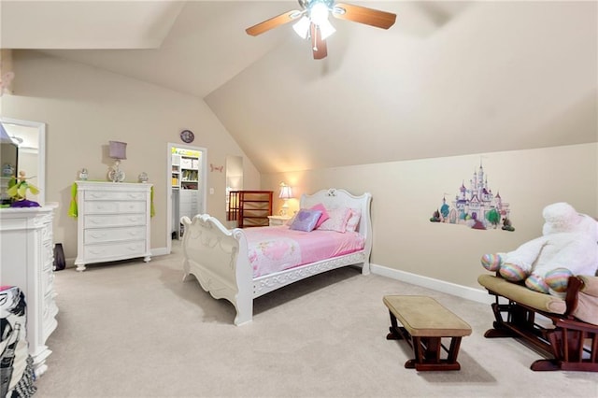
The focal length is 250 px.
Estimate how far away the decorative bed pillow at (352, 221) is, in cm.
357.2
